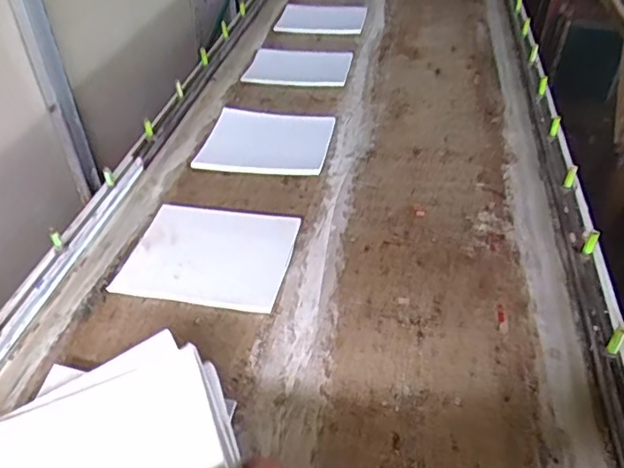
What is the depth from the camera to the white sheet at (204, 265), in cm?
95.8
